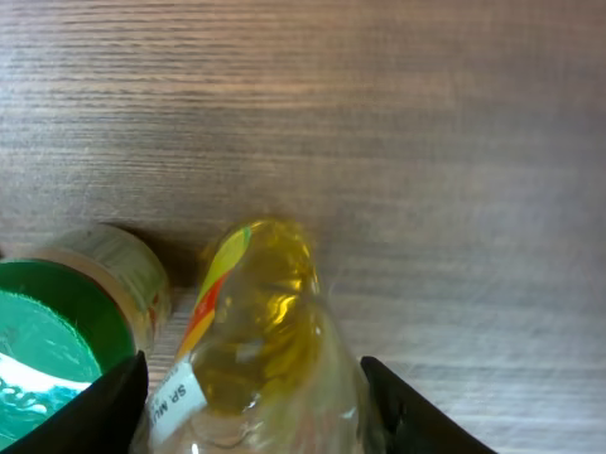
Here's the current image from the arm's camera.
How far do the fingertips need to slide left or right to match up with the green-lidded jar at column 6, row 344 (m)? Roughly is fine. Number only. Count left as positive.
0.07
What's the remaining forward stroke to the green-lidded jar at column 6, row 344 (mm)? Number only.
17
